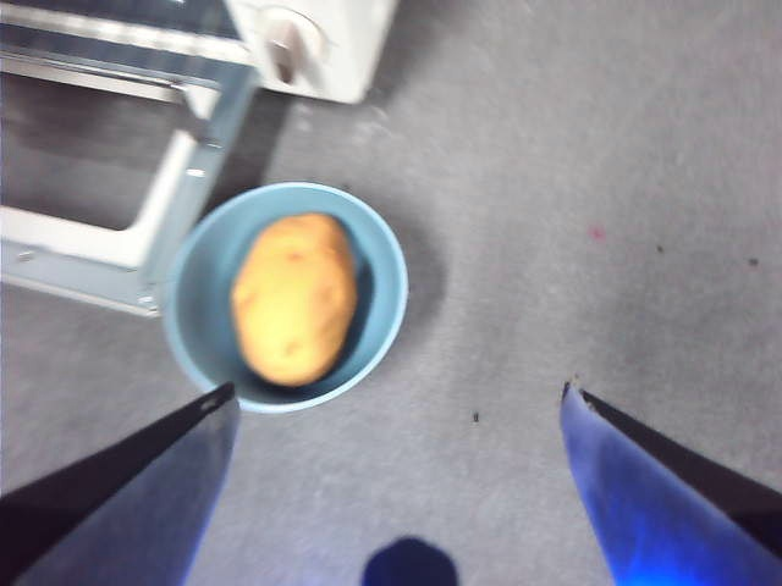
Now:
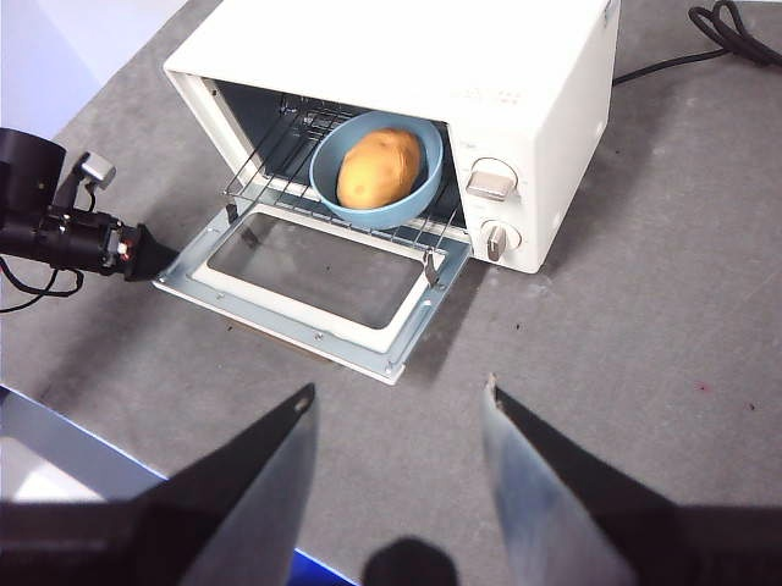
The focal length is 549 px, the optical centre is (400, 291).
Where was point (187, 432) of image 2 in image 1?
out of view
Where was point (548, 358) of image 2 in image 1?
[392, 225]
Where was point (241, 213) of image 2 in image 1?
out of view
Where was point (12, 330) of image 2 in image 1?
out of view
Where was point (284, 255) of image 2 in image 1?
out of view
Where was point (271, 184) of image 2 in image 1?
out of view
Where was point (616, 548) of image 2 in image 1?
on the gripper
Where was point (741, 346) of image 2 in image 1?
[638, 170]
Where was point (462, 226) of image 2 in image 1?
[235, 37]
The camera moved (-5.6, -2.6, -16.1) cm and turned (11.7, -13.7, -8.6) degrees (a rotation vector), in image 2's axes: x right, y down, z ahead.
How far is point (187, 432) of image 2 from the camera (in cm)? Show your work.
Same point in image 1: out of view, so can't triangulate
Depth ≈ 53.5 cm
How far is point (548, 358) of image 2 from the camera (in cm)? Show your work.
Same point in image 1: (392, 225)
Lens distortion: small
Without the rotation = (392, 225) rotated by (-11.7, 13.7, 8.6) degrees = (527, 347)
Disparity in x = 527 − 548 = -21 px
Pixels from centre = 527 − 400 = 127 px
Depth = (focal length × move right − pixels from centre × move ahead) / disparity = (549 × (-5.6) − 127 × (-16.1)) / (-21) = (-3074.4 − (-2044.7)) / (-21) = -1029.7 / (-21) = 49.0 cm
